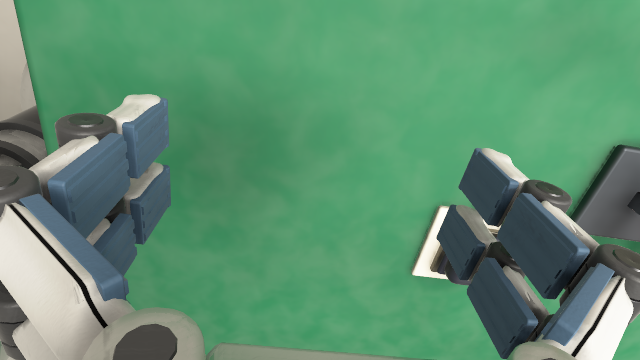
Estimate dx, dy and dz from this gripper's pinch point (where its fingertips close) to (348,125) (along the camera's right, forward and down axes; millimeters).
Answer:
(29, 201, -52)

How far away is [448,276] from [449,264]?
1.4cm

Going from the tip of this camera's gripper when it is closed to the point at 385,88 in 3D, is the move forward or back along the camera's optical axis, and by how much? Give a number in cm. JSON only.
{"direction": "forward", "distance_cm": 18.3}

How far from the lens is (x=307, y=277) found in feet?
1.478

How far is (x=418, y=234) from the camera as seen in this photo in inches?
16.54

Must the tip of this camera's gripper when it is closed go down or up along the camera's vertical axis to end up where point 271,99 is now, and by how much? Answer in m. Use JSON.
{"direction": "up", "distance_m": 0.074}

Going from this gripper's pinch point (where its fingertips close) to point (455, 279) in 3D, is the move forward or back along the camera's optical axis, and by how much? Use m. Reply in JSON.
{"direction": "forward", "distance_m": 0.248}

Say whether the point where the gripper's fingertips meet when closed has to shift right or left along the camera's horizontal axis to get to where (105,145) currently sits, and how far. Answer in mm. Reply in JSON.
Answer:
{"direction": "left", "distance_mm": 56}

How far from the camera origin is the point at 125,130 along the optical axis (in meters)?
0.107

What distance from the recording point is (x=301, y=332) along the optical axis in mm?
504

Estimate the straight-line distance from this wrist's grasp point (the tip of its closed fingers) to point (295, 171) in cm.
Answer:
22.6

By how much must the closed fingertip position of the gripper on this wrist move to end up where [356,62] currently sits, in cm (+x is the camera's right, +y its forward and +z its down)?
(3.3, 17.1, -10.4)

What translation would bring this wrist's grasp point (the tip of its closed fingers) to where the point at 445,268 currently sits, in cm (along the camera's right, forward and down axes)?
(14.5, 26.1, 10.4)

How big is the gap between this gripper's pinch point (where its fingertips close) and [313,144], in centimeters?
21.3

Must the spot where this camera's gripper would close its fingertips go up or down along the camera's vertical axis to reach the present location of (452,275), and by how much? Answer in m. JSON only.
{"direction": "down", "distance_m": 0.109}

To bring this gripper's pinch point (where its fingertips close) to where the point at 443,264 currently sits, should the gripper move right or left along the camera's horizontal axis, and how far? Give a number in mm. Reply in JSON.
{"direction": "right", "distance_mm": 144}

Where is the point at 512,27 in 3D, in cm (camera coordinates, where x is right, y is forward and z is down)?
(16.7, 30.8, -13.2)

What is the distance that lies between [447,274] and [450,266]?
12mm

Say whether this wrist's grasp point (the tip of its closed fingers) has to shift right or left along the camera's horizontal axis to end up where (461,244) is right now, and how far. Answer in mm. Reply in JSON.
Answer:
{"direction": "right", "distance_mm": 58}

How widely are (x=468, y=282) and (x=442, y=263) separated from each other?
0.110 feet
